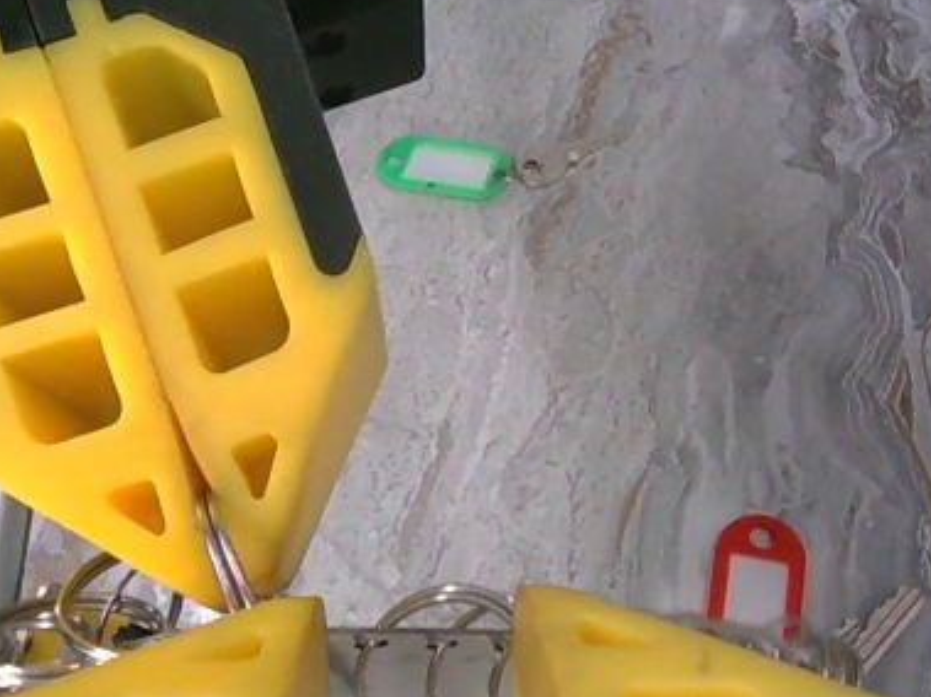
**Question:** Which way does the green key located at (x=440, y=168) slide in the picture if it's pulled away from the red key located at (x=755, y=570), right or left? Format: JSON
**Answer:** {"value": "left"}

**Question:** Suppose I rotate this shot 90° counterclockwise to make it portrait. Will the red key located at (x=755, y=570) sit lower or higher in the frame than the green key located at (x=440, y=168)? Format: JSON
**Answer:** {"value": "higher"}

**Question:** Cropping away the lower part of the picture bit by bit, which of the red key located at (x=755, y=570) or the green key located at (x=440, y=168) is the last to remain? Format: JSON
**Answer:** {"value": "the green key"}

